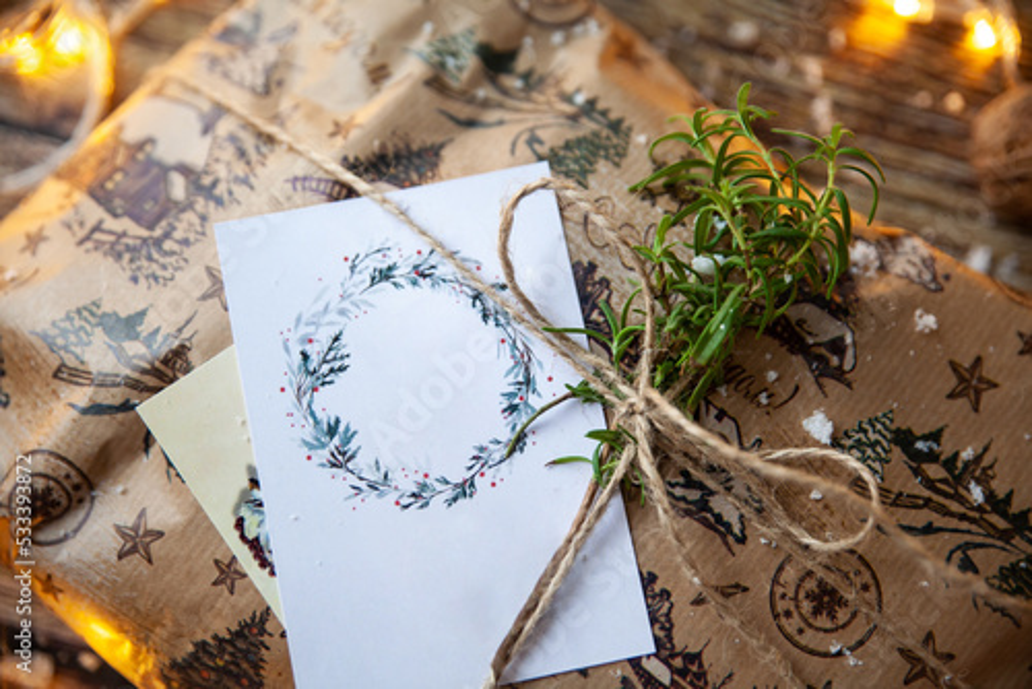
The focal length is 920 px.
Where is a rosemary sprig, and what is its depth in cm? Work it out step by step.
Position in the image: (727, 250)
Edges: (587, 461), (834, 126)
Apparent size = √((834 - 587)² + (461 - 126)²) = 416 px
True size ≈ 10.5 cm
Distance from the camera = focal length · true size / apparent size = 920 · 10.5 / 416 = 23.2 cm
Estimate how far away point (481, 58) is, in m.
0.269
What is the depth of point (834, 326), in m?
0.249
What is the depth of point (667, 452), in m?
0.235
